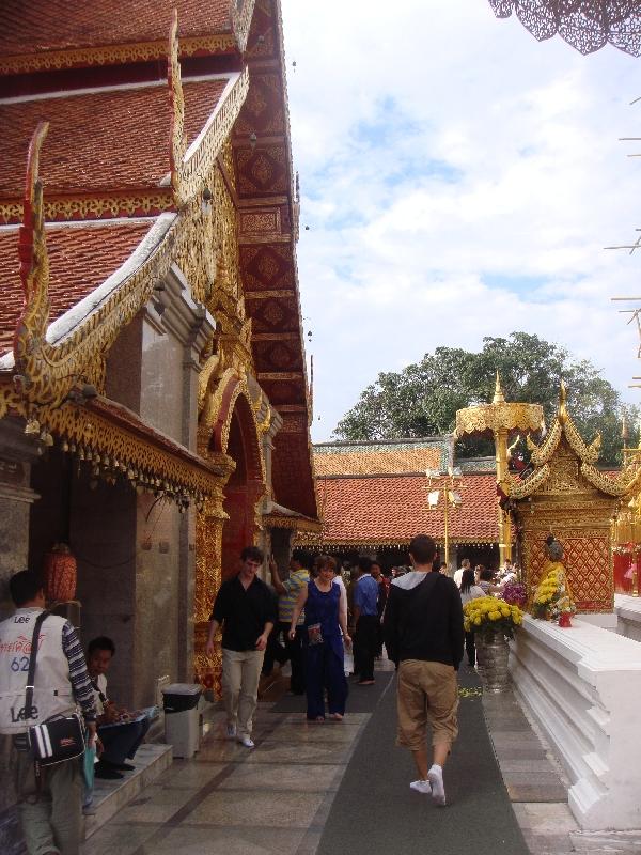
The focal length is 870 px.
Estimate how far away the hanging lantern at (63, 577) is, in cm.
513.7
